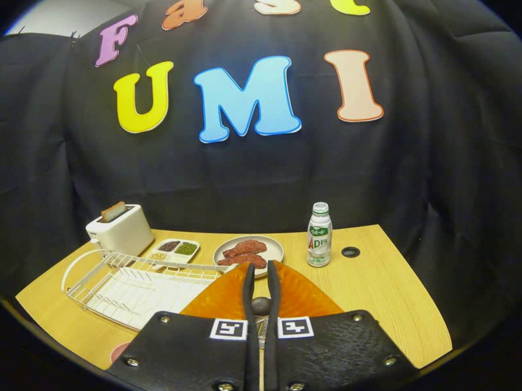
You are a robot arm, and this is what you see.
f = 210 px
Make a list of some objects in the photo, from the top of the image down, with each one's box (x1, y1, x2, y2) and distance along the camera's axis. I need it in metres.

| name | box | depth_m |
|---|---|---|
| pink letter I | [324, 50, 384, 122] | 0.599 |
| blue letter M | [194, 55, 302, 143] | 0.623 |
| yellow letter U | [114, 61, 174, 134] | 0.715 |
| white bottle | [307, 202, 332, 267] | 0.461 |
| white toaster | [85, 205, 154, 256] | 0.581 |
| white plate | [213, 235, 284, 278] | 0.592 |
| brown meat piece | [223, 240, 267, 258] | 0.613 |
| white wire dish rack | [61, 250, 231, 330] | 0.408 |

